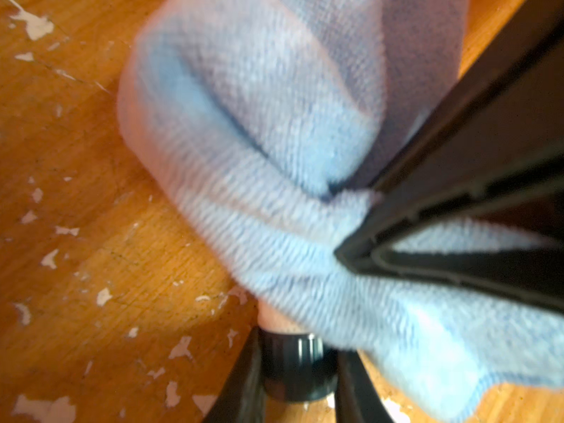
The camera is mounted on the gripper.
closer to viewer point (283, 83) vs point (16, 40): point (283, 83)
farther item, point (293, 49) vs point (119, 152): point (119, 152)
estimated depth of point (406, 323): 0.07 metres
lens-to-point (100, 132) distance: 0.10 metres
